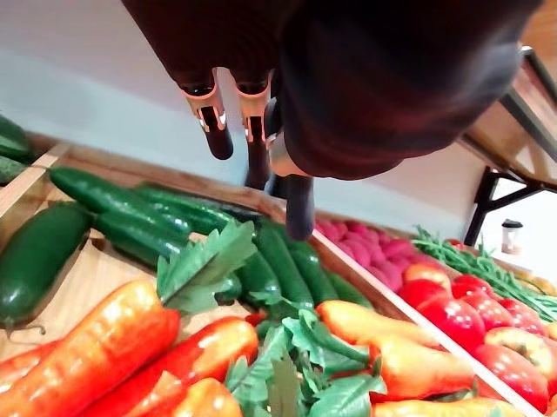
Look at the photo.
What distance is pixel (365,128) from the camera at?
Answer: 2.5 inches.
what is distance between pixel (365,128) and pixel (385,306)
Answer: 10.3 inches.
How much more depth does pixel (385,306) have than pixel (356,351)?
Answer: 5.0 inches.
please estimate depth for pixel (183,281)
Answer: 5.7 inches.
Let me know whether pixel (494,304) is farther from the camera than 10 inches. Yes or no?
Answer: Yes.
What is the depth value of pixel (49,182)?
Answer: 10.5 inches.
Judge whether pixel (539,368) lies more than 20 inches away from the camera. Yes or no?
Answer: No.
